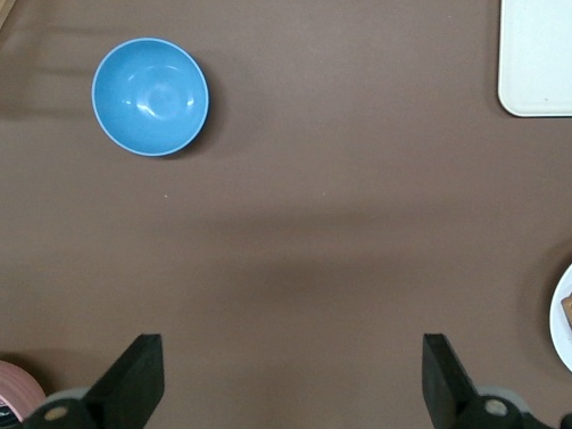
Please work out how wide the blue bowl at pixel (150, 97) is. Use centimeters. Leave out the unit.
13.2
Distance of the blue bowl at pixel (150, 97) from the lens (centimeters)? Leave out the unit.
54.0
